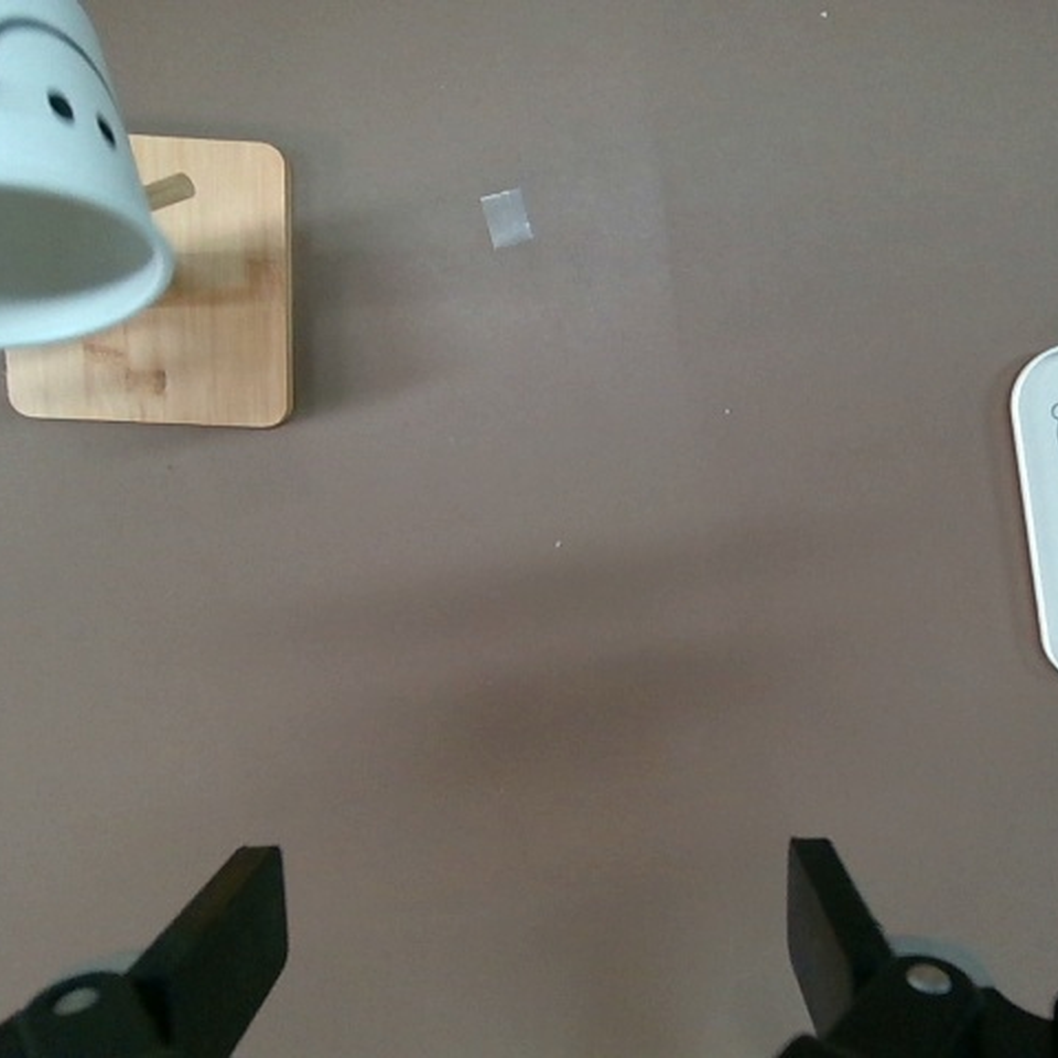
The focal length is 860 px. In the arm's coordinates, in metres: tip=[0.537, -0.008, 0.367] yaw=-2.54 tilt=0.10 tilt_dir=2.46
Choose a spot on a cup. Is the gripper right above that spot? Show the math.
Cup: pixel (23, 241)
Going straight down, the gripper lands at: (560, 527)
Offset right in the picture ≈ -0.166 m
Offset up in the picture ≈ 0.140 m
Picture right, in the arm's axes = (cos(yaw), sin(yaw)) = (cos(-2.54), sin(-2.54)) = (-0.824, -0.566)
Picture up, in the arm's axes = (-sin(yaw), cos(yaw)) = (0.566, -0.824)
Move = offset right × picture right + offset up × picture up = -0.166 × (-0.824, -0.566) + 0.140 × (0.566, -0.824) = (0.216, -0.021) m
Target = tip + move = (0.537, -0.008) + (0.216, -0.021) = (0.753, -0.029) m
Distance to move = √(0.216² + (-0.021)²) = 0.217 m
Lined up (within 0.02 m)? 0.217 ≥ 0.02, so no
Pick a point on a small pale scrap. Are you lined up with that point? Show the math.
Small pale scrap: pixel (508, 219)
Going straight down, the gripper lands at: (560, 527)
Offset right in the picture ≈ -0.025 m
Offset up in the picture ≈ 0.185 m
Picture right, in the arm's axes = (cos(yaw), sin(yaw)) = (cos(-2.54), sin(-2.54)) = (-0.824, -0.566)
Picture up, in the arm's axes = (-sin(yaw), cos(yaw)) = (0.566, -0.824)
Move = offset right × picture right + offset up × picture up = -0.025 × (-0.824, -0.566) + 0.185 × (0.566, -0.824) = (0.125, -0.138) m
Target = tip + move = (0.537, -0.008) + (0.125, -0.138) = (0.662, -0.146) m
Distance to move = √(0.125² + (-0.138)²) = 0.186 m
Lined up (within 0.02 m)? 0.186 ≥ 0.02, so no
